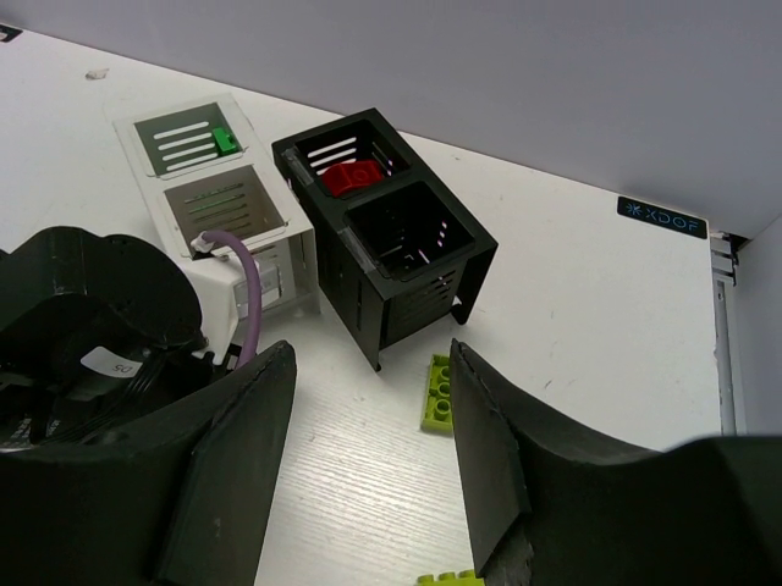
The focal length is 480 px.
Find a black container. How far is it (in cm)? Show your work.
Position in the image: (406, 255)
Endpoints: (330, 123), (438, 318)
Span in pixels = sqrt((438 - 330)^2 + (318 - 123)^2) = 223 px
Actual span ≈ 20.5 cm
Depth = focal length * actual span / span in pixels = 480 * 20.5 / 223 = 44.1 cm
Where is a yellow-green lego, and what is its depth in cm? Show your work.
Position in the image: (438, 415)
Endpoints: (436, 432), (445, 355)
Span in pixels = sqrt((445 - 436)^2 + (432 - 355)^2) = 78 px
Actual span ≈ 6.9 cm
Depth = focal length * actual span / span in pixels = 480 * 6.9 / 78 = 42.5 cm
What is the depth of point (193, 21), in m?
0.601
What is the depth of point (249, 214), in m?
0.444
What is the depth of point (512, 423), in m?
0.084
